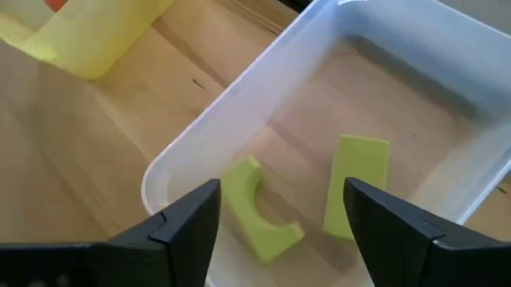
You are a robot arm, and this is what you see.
**Question:** Work out how far left or right the yellow bin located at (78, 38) is from the claw. Answer in millimeters. Roughly is fine. Count left as positive.
**Answer:** 163

**Question:** Measured only along the gripper's pointing direction, how far away from the fingertips is the yellow-green block located at (361, 156)? Answer in millimeters. Roughly is fine.
**Answer:** 52

**Question:** How far left/right must the TCP travel to sit in line with the yellow-green block located at (361, 156)? Answer in millimeters. Roughly is fine. Count left as positive.
**Answer:** -52

**Question:** So how far away from us is the yellow bin in this picture? Answer in millimeters. Roughly is fine.
**Answer:** 215

**Question:** How far do you have to raise or lower the gripper, in its own frame, to point straight at the yellow bin? Answer in millimeters. Roughly is fine. Count down as positive.
**Answer:** -64

